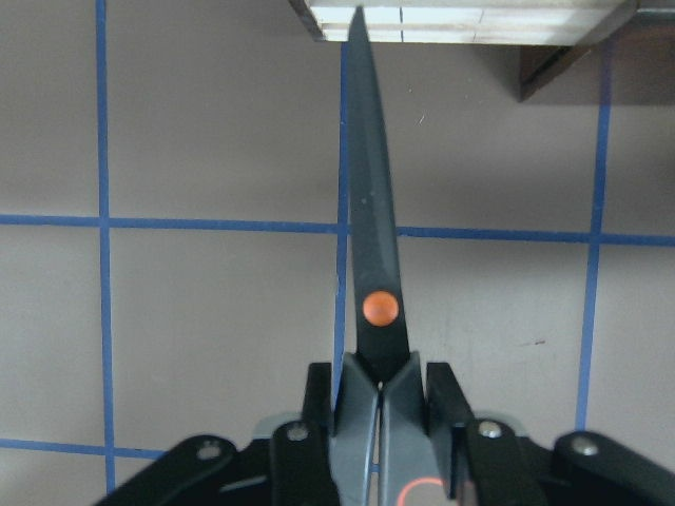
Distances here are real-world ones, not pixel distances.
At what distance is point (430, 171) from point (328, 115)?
0.369 ft

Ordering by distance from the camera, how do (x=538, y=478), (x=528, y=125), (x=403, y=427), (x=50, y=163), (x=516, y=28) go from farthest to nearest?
(x=50, y=163) → (x=528, y=125) → (x=516, y=28) → (x=403, y=427) → (x=538, y=478)

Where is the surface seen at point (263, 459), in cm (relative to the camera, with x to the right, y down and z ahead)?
(-1.8, 4.8, 11.2)

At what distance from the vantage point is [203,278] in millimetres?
491

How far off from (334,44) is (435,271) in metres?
0.24

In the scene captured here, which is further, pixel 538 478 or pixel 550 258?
pixel 550 258

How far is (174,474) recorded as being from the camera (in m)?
0.10

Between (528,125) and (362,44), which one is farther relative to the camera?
(528,125)

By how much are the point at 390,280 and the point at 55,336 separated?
1.592ft

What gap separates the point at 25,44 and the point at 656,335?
0.68 metres

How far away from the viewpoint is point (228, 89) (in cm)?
47.7

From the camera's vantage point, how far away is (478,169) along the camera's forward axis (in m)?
0.47

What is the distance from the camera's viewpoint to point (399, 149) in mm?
469

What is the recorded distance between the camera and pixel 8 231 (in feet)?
1.65

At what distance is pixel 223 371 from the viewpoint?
0.49m

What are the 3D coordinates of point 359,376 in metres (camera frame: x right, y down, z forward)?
(0.005, 0.036, 0.141)

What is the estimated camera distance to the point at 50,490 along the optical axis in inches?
20.34

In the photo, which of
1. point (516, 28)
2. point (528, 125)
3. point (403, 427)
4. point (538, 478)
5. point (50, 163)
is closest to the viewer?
point (538, 478)

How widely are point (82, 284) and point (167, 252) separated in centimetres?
9.6

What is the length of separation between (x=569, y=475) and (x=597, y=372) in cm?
42.2

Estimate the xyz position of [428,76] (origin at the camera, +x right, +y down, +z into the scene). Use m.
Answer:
(0.082, -0.167, 0.464)

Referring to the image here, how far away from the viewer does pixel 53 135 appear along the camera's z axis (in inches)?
19.36

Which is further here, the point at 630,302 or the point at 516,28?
the point at 630,302
